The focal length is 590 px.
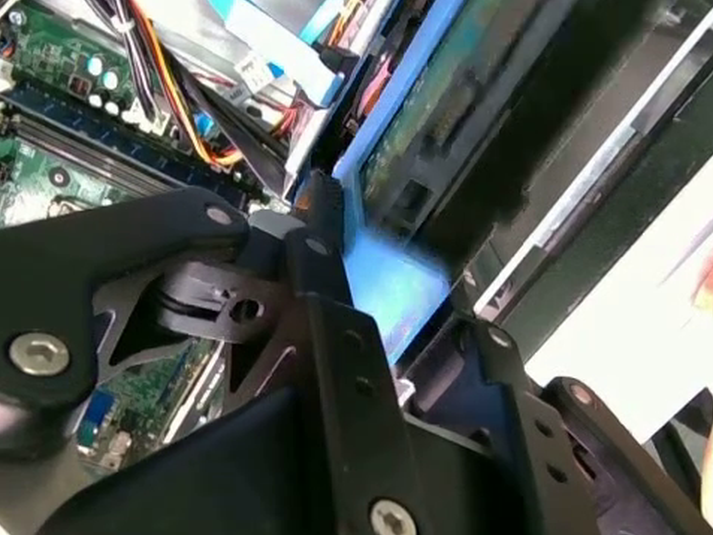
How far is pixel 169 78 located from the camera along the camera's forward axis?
0.847 feet

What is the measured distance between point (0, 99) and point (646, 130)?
29.2cm

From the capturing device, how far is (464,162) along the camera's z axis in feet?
0.42

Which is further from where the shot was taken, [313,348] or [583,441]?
[583,441]

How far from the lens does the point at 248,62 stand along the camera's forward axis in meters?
0.27

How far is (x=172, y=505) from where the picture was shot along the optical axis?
60mm

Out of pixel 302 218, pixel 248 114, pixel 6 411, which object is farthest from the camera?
pixel 248 114

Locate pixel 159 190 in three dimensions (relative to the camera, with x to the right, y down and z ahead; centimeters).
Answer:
(-11.0, -4.3, 32.6)

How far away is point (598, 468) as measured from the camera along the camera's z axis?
0.358 ft

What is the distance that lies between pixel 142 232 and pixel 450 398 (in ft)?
0.23

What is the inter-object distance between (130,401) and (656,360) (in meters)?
0.38

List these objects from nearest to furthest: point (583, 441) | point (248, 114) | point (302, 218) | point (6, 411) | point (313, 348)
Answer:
1. point (6, 411)
2. point (313, 348)
3. point (583, 441)
4. point (302, 218)
5. point (248, 114)

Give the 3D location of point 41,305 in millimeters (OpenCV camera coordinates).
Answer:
(-39, 5, 70)

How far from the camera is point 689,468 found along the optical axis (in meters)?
0.85

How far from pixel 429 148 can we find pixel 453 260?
27 mm

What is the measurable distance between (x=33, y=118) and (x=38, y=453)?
294 millimetres

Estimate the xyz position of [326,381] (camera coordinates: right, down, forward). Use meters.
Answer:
(-0.004, 0.015, 0.077)

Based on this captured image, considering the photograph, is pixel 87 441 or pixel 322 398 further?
pixel 87 441

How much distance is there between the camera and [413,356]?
0.14 meters

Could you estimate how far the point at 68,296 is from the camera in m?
0.07

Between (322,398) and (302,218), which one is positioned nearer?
(322,398)

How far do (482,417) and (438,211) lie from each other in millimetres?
49

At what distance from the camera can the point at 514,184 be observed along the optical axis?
13.1 centimetres
